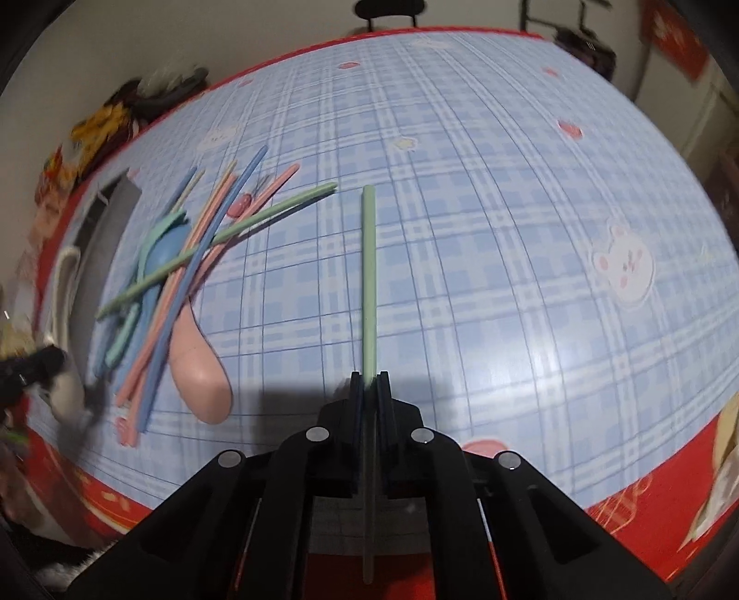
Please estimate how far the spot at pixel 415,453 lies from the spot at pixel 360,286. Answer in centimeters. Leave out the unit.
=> 9.5
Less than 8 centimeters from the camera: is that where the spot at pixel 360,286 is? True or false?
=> False.
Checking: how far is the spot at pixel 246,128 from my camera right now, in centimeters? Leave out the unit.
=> 24.5
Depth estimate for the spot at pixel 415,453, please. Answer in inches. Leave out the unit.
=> 3.0
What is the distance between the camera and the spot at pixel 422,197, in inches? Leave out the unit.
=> 6.5
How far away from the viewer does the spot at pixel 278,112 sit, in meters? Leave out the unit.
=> 0.243
